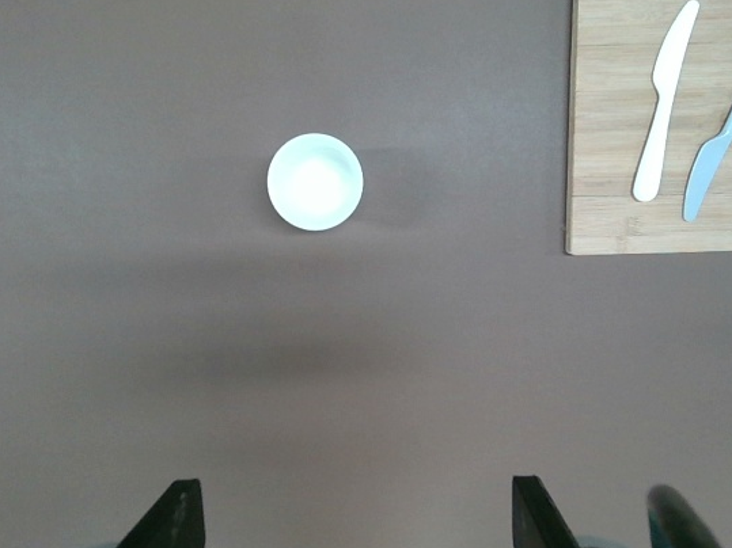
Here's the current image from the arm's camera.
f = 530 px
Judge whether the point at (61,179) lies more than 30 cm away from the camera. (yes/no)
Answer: yes
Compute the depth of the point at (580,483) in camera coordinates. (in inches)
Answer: Roughly 21.2 in from the viewpoint.
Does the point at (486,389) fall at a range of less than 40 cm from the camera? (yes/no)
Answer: no
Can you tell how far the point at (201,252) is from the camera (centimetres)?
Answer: The camera is 52.0 cm from the point at (201,252).
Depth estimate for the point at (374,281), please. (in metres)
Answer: About 0.515 m from the camera.
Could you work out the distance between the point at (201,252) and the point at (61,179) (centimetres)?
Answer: Approximately 14.8 cm.
